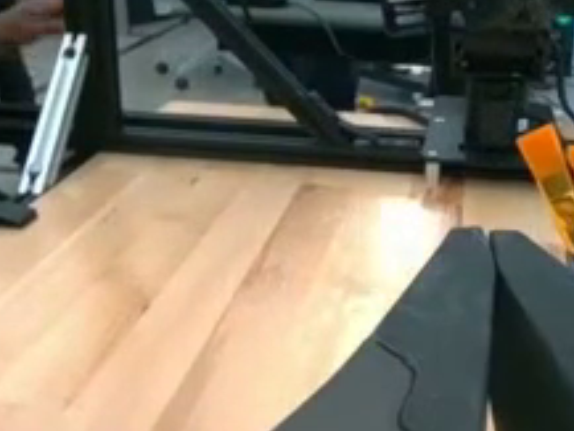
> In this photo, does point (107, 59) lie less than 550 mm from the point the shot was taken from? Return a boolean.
False
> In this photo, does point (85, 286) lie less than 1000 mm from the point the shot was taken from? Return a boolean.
True
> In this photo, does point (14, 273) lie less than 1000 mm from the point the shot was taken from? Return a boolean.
True
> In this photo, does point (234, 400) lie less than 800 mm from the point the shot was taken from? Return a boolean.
True
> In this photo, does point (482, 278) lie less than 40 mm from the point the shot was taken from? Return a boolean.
False
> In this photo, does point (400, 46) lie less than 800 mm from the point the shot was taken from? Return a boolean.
False
